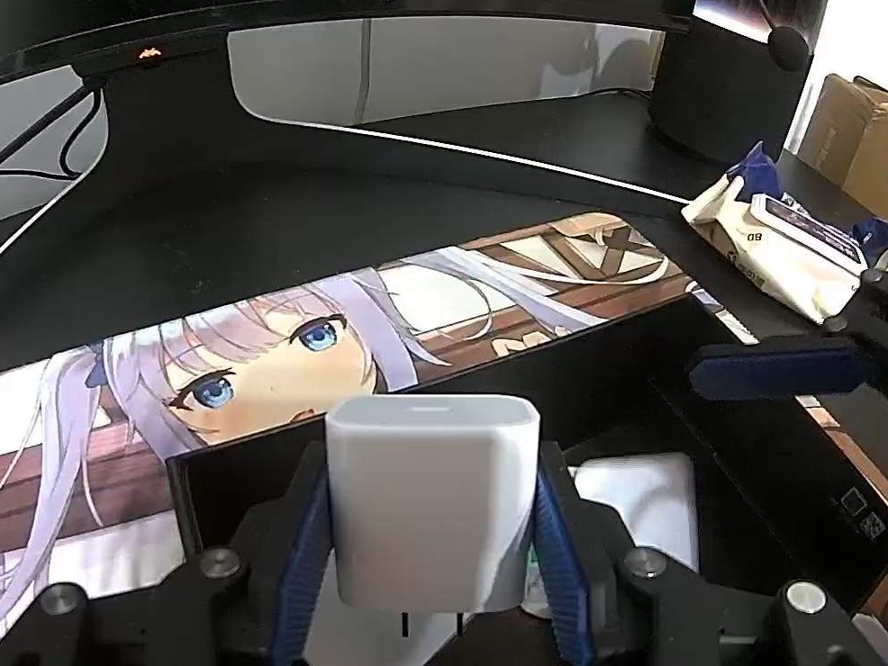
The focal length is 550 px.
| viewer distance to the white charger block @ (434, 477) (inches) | 3.9 |
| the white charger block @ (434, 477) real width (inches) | 1.5 |
